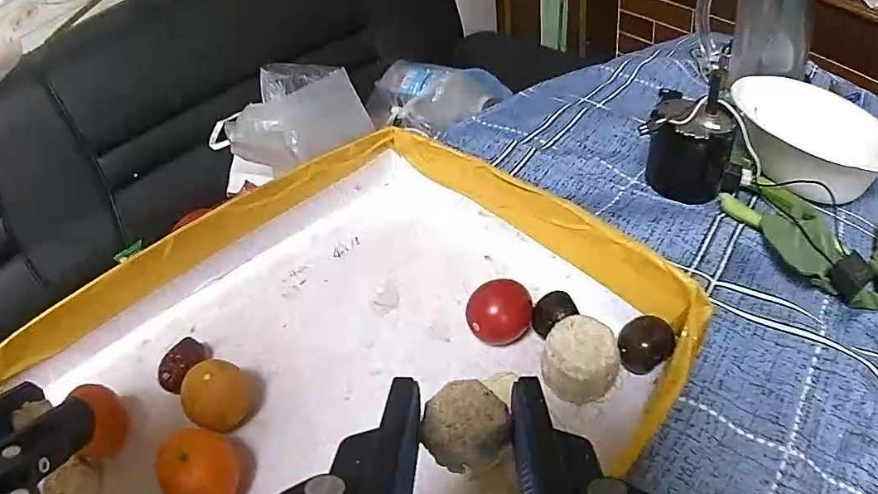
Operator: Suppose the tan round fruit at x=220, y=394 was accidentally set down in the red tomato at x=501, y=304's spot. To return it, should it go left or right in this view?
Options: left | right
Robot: left
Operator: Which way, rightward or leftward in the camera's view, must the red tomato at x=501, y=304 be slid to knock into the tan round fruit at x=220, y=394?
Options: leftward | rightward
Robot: leftward
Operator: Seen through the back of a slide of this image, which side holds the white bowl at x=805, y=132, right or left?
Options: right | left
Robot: left
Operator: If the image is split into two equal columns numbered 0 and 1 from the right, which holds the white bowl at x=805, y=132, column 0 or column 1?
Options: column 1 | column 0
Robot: column 0
